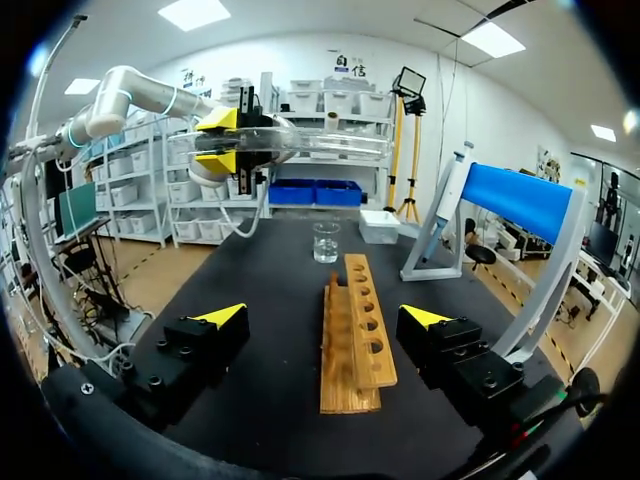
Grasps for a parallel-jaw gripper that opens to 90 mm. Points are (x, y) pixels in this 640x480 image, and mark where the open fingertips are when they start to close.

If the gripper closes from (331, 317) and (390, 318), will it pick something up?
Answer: Yes

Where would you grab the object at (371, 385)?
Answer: [[330, 300], [390, 313]]

